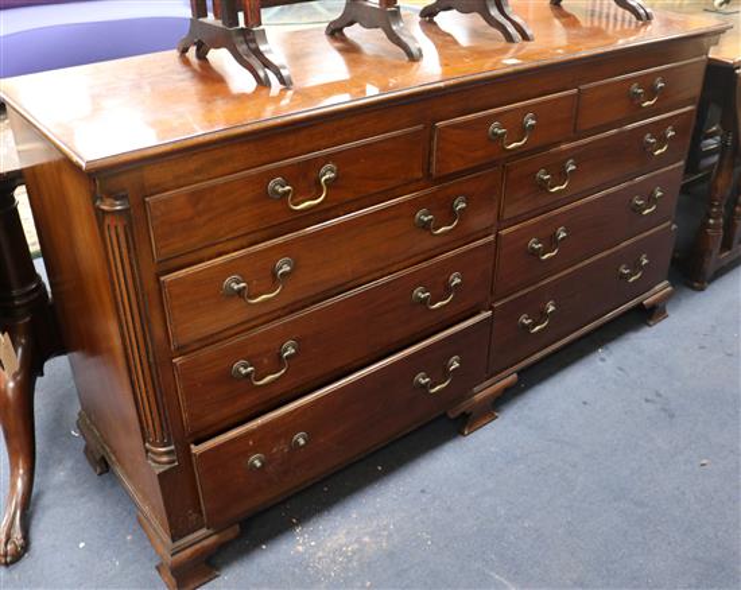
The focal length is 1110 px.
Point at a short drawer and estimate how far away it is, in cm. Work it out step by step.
Location: (326, 257)
Endpoints: (167, 314), (496, 193)
Apparent span = √((496 − 167)² + (314 − 193)²) = 351 px
Physical span ≈ 66.2 cm
Distance from the camera = focal length × physical span ÷ apparent span = 1110 × 66.2 ÷ 351 = 209.4 cm
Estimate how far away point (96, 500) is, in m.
2.447
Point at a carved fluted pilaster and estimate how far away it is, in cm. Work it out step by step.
Location: (136, 328)
Endpoints: (109, 195), (163, 468)
Apparent span = √((163 − 109)² + (468 − 195)²) = 278 px
Physical span ≈ 47.8 cm
Distance from the camera = focal length × physical span ÷ apparent span = 1110 × 47.8 ÷ 278 = 190.9 cm
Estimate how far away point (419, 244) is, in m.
2.258
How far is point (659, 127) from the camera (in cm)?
268.9
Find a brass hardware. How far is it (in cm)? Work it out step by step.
Location: (287, 189)
Endpoints: (270, 197), (336, 179)
Apparent span = √((336 − 270)² + (197 − 179)²) = 68 px
Physical span ≈ 12.1 cm
Distance from the camera = focal length × physical span ÷ apparent span = 1110 × 12.1 ÷ 68 = 197.5 cm
